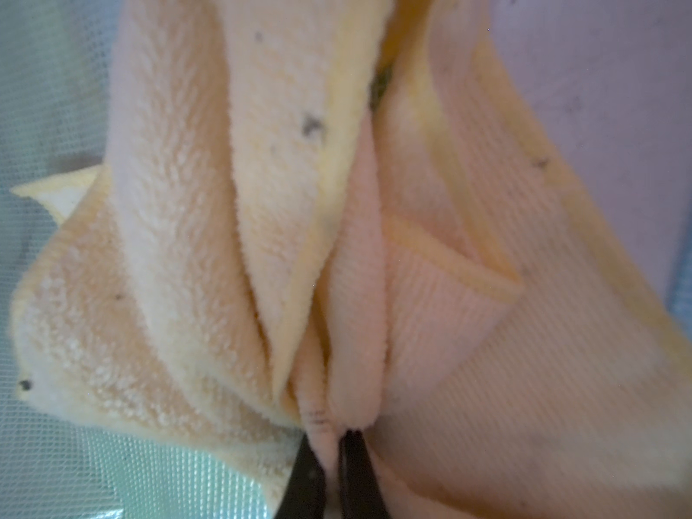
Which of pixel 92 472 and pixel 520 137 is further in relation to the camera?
pixel 92 472

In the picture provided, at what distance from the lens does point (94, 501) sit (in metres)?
0.141

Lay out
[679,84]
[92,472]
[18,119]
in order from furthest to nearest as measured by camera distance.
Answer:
[92,472], [18,119], [679,84]

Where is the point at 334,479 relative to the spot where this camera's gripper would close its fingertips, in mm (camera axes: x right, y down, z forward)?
(-7, -2, -25)

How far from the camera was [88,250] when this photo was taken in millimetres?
70

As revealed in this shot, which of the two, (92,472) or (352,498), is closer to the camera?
(352,498)

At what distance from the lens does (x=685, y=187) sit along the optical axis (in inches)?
2.47

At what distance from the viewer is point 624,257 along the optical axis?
71 millimetres

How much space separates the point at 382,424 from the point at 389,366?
0.027 meters

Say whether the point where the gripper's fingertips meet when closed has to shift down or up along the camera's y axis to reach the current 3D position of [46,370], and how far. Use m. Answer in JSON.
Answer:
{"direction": "up", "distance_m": 0.026}

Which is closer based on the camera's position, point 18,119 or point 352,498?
point 352,498

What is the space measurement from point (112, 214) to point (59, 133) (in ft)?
0.198

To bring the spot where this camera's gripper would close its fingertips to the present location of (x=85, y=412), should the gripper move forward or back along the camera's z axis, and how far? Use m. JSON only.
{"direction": "back", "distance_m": 0.022}

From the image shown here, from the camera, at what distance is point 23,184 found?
0.109 m

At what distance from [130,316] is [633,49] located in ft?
0.420

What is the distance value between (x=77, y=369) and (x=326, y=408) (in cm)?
6.3

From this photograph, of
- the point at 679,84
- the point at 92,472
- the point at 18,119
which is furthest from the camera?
the point at 92,472

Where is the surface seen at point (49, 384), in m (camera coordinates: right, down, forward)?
(-0.073, 0.029, 0.071)

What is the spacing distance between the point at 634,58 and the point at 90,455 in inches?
9.21

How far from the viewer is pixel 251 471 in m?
0.094

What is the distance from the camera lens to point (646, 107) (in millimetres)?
62

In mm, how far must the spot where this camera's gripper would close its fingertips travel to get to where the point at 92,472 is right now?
141

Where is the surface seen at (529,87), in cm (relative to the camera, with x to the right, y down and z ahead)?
(4.2, -3.7, 6.8)

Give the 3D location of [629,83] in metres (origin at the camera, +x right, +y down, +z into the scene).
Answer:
(0.060, -0.035, 0.062)

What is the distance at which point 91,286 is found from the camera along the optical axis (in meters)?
0.071

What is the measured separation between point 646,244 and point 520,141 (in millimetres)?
36

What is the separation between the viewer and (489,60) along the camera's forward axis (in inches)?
2.66
